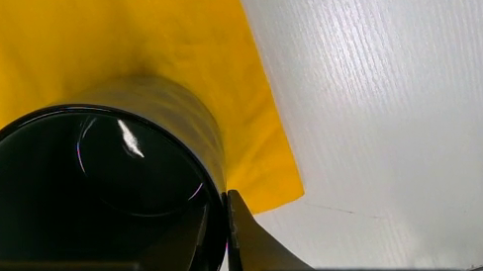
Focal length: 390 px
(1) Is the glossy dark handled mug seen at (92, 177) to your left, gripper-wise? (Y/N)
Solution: Y
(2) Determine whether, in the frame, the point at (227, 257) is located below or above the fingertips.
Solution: below
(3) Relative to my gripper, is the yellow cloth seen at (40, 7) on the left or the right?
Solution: left
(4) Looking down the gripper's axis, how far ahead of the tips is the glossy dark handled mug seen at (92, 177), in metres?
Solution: 0.035 metres
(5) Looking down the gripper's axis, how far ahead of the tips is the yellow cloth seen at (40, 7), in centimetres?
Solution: 9.2 centimetres
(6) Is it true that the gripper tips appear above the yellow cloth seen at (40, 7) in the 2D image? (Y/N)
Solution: N
